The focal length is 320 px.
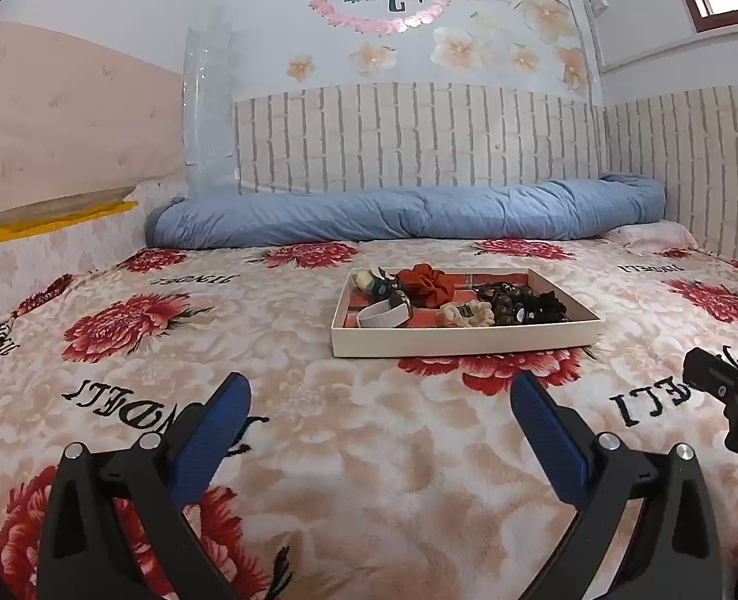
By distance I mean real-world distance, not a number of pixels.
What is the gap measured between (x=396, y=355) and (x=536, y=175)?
1339 millimetres

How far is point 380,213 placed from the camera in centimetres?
93.1

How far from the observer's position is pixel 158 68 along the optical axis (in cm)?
83.0

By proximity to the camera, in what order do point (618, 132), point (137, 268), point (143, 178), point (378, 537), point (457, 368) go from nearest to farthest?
point (378, 537) → point (457, 368) → point (137, 268) → point (143, 178) → point (618, 132)

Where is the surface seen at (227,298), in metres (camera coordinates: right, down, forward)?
(-0.255, -0.001, 0.531)

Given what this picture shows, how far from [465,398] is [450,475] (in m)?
0.092

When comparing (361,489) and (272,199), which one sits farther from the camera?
(272,199)

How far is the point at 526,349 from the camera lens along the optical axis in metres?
0.331

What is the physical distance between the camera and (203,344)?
368 mm

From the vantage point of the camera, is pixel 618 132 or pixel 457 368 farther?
pixel 618 132

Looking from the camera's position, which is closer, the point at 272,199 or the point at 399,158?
the point at 272,199

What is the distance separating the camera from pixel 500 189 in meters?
1.015

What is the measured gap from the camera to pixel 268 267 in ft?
2.368

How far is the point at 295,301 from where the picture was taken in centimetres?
50.1

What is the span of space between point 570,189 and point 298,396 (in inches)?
43.79

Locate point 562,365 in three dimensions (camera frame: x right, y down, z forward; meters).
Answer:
(0.213, 0.075, 0.299)

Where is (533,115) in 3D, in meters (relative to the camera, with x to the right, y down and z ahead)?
(0.761, -0.850, 1.144)

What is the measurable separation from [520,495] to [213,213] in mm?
1104

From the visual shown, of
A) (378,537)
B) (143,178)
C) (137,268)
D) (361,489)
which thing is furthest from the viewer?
(143,178)

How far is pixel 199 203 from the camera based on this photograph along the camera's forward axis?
40.26 inches

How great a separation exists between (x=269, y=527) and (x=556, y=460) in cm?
16.7

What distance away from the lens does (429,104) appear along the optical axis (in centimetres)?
116.8

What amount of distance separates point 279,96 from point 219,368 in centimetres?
132.1
